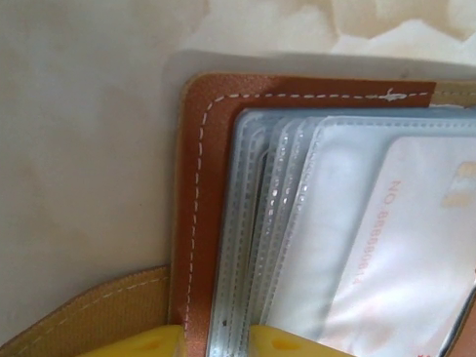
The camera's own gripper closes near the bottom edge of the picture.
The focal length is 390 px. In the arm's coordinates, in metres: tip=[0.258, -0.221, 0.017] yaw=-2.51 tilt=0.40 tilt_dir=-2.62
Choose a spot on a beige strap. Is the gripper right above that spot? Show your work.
Beige strap: pixel (125, 306)
Going straight down, the gripper lands at: (216, 342)
Gap right in the image ≈ -0.020 m
Gap up in the image ≈ 0.016 m
Image right, in the arm's axes = (cos(yaw), sin(yaw)) = (cos(-2.51), sin(-2.51)) = (-0.807, -0.590)
Image up, in the arm's axes = (-sin(yaw), cos(yaw)) = (0.590, -0.807)
Move = gap right · image right + gap up · image up = -0.020 · (-0.807, -0.590) + 0.016 · (0.590, -0.807) = (0.026, -0.001) m
Goal = tip + move = (0.258, -0.221) + (0.026, -0.001) = (0.284, -0.222) m
Length of the move = √(0.026² + (-0.001)²) = 0.026 m
Lined up (within 0.02 m)? 0.026 ≥ 0.02, so no
